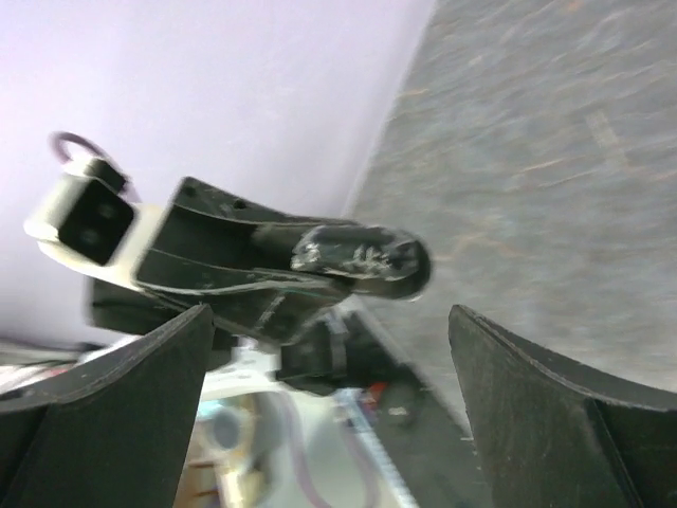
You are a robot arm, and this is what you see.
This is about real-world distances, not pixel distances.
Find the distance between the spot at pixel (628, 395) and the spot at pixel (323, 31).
28.0 inches.
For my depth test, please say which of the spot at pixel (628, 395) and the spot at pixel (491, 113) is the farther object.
The spot at pixel (491, 113).
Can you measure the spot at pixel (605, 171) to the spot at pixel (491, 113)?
6.7 inches.
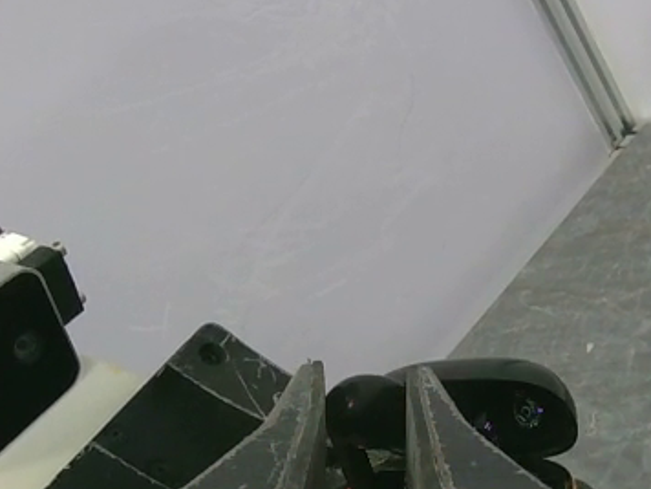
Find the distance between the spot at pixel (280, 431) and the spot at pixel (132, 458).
3.7 inches.
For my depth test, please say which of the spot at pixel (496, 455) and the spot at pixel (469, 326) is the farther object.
The spot at pixel (469, 326).
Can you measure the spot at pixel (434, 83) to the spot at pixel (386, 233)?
6.7 inches.
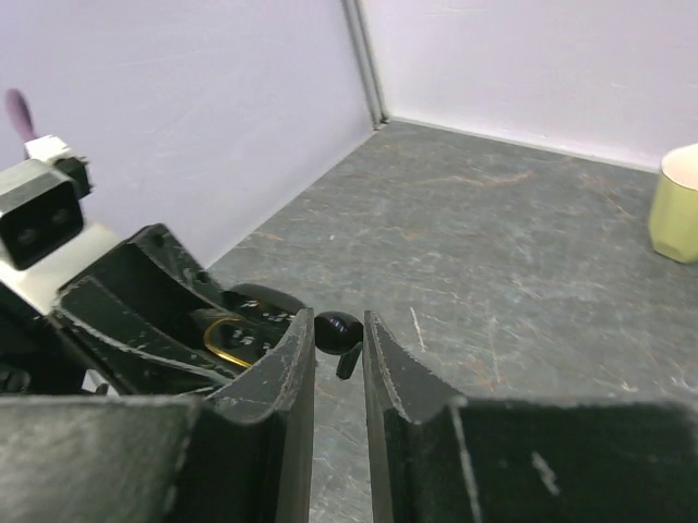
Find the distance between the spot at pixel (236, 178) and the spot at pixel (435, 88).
16.3 inches.
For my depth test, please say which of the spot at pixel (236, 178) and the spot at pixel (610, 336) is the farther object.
The spot at pixel (236, 178).
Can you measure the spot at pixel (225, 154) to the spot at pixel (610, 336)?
25.3 inches.
